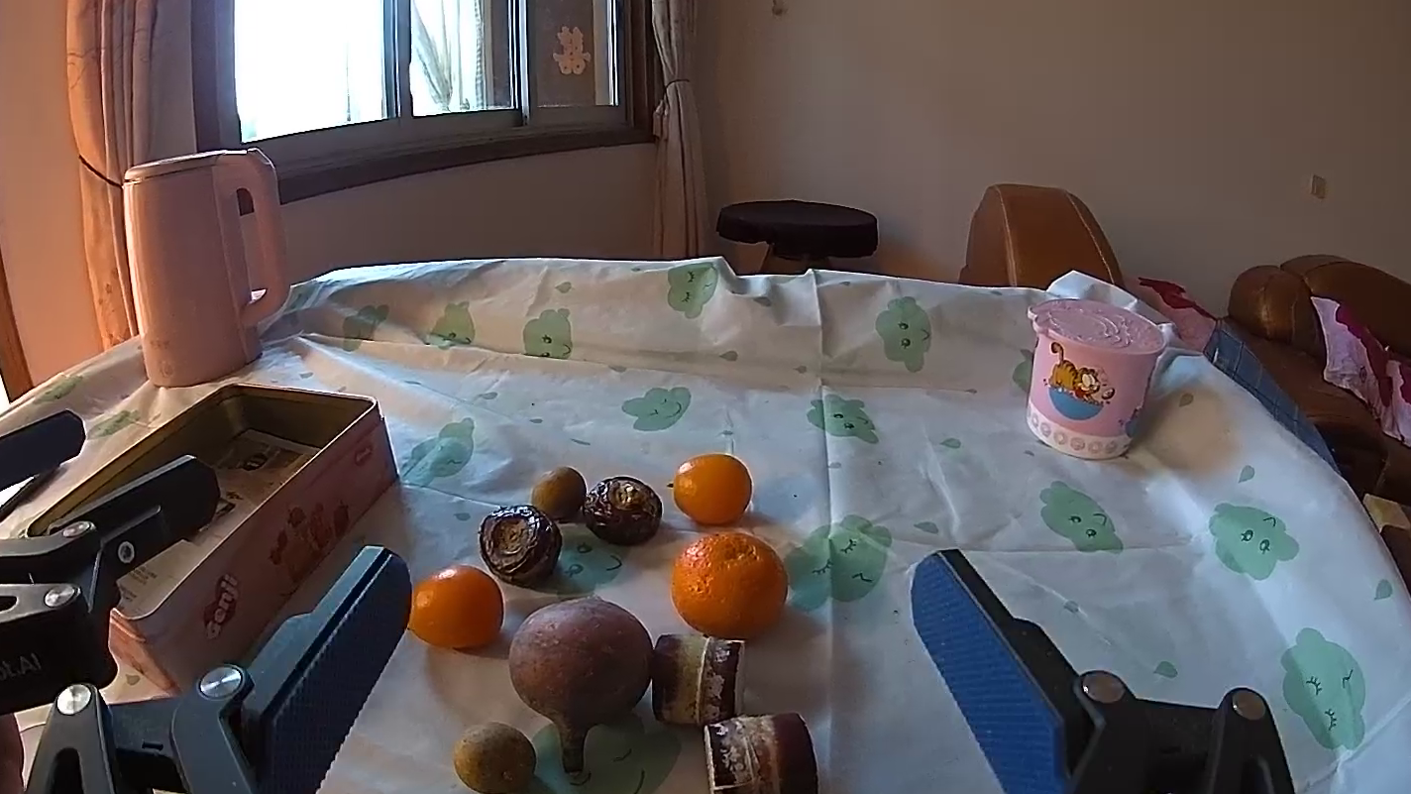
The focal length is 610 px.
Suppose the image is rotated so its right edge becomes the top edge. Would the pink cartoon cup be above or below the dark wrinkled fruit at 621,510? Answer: above
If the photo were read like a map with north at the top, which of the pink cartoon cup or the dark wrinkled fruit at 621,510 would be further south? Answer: the dark wrinkled fruit
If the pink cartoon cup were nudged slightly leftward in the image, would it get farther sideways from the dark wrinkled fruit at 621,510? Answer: no
